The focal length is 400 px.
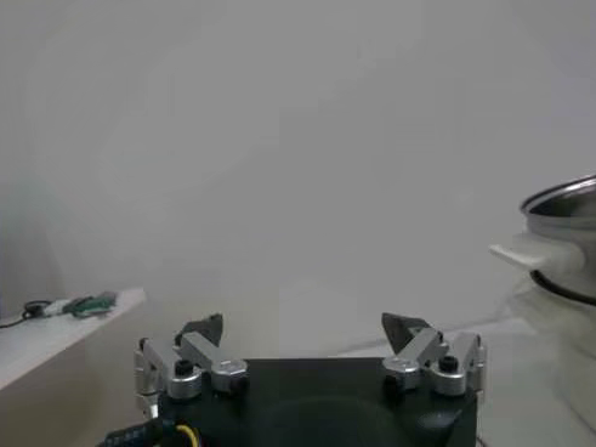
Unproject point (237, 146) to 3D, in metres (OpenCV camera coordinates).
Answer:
(-0.103, -0.129, 0.673)

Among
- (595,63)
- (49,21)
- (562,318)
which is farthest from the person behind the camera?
(49,21)

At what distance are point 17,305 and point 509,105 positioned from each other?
36.98 inches

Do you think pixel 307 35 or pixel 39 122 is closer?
pixel 307 35

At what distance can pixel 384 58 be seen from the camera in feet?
2.09

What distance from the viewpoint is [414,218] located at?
661 millimetres

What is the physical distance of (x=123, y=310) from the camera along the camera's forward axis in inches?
20.91

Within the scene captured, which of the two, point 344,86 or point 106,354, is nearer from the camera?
point 344,86

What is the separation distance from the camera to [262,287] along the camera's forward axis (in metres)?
0.70

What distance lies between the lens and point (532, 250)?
36.3 centimetres

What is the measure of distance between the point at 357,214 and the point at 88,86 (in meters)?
0.52

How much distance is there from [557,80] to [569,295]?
0.41 m

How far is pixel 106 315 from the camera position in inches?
19.68

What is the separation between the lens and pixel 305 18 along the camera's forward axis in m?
0.64

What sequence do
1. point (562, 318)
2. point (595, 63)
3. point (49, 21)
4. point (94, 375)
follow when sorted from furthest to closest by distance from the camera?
point (94, 375), point (49, 21), point (595, 63), point (562, 318)

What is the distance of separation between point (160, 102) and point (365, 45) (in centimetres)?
35.1

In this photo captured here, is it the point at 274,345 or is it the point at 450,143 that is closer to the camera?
the point at 450,143

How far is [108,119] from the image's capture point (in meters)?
0.69

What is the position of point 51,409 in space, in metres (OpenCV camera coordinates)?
(-0.500, 0.377, 0.776)

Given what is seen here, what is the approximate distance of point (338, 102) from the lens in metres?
0.65

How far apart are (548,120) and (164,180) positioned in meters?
0.62

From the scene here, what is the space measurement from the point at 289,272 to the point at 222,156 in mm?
229

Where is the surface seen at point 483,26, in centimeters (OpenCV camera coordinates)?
(27.9, -29.7, 61.8)
